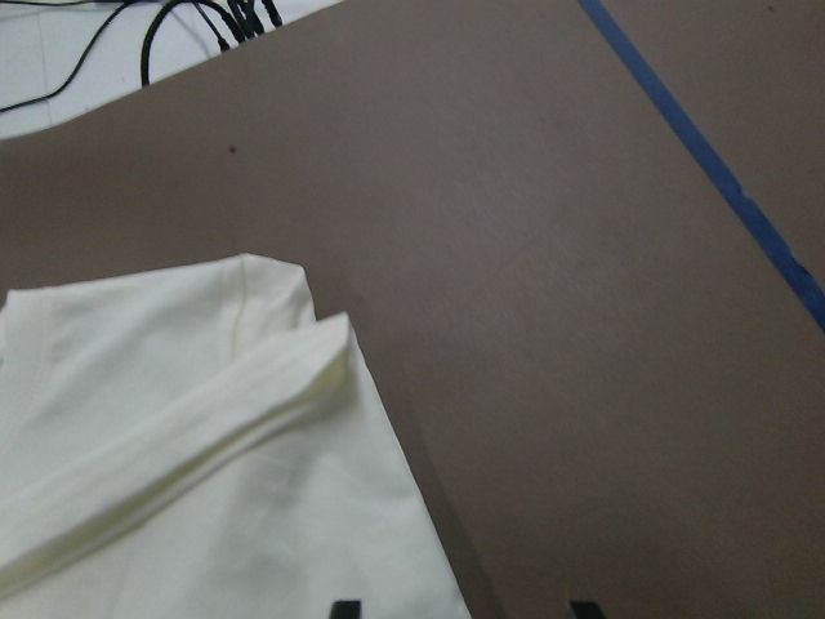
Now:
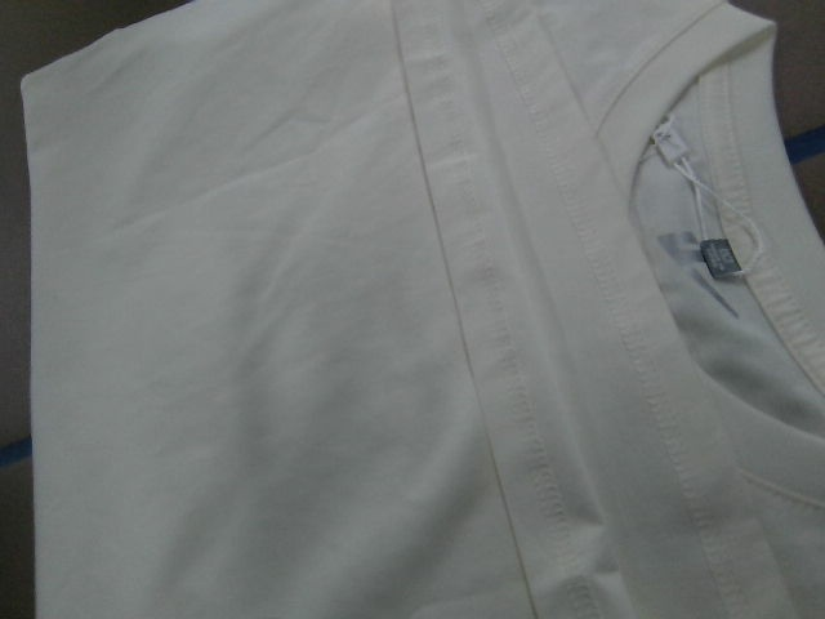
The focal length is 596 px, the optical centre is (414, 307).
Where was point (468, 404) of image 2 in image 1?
out of view
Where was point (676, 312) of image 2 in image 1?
out of view
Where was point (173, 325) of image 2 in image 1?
out of view
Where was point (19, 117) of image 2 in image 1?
out of view
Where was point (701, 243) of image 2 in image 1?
out of view
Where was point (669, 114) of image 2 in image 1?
out of view
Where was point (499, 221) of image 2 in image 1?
out of view
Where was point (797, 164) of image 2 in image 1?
out of view
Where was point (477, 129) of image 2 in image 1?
out of view
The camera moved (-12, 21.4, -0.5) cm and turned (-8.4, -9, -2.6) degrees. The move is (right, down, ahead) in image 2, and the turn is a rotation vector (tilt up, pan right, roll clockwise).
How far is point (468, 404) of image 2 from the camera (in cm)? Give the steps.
In image 1: out of view, so can't triangulate
Depth ≈ 22.8 cm
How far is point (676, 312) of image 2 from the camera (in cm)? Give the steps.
In image 1: out of view, so can't triangulate
Depth ≈ 21.4 cm
